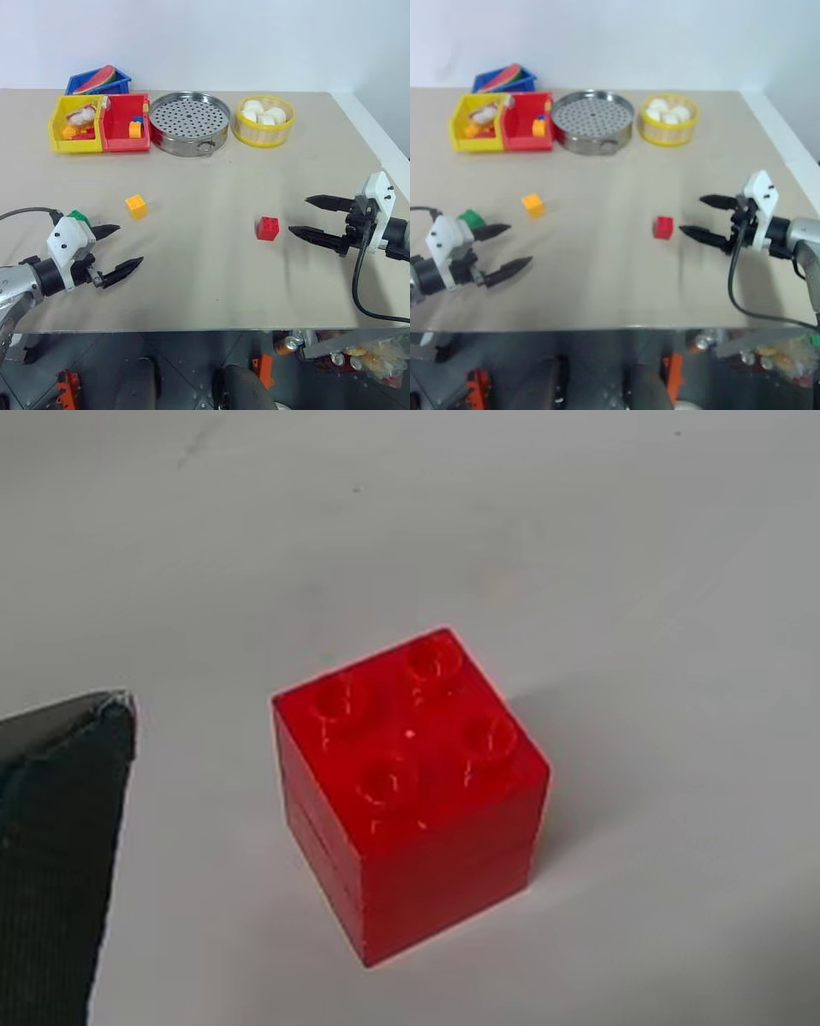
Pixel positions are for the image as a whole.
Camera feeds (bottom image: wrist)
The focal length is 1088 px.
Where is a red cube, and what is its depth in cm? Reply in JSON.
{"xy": [405, 791], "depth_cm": 14.5}
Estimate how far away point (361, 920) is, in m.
0.151
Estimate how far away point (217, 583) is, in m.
0.214
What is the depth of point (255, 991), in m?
0.156
